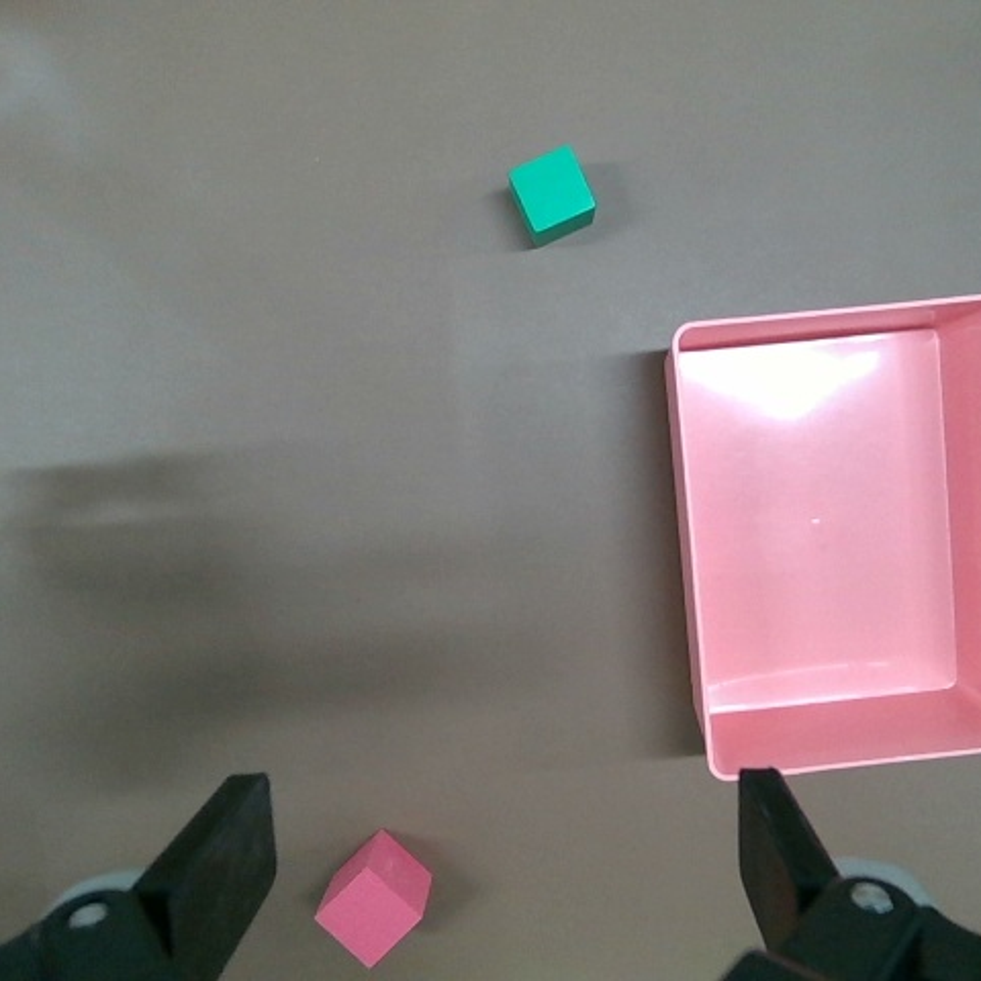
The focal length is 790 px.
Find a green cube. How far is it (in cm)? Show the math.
Location: (550, 193)
Edge pixels: (536, 157), (569, 232)
Apparent size = sqrt((569 - 536)^2 + (232 - 157)^2) = 82 px
Actual size ≈ 5.7 cm
Distance = focal length * actual size / apparent size = 790 * 5.7 / 82 = 54.9 cm
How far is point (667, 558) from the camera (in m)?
0.64
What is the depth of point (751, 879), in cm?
14.0
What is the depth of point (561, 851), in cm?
66.6
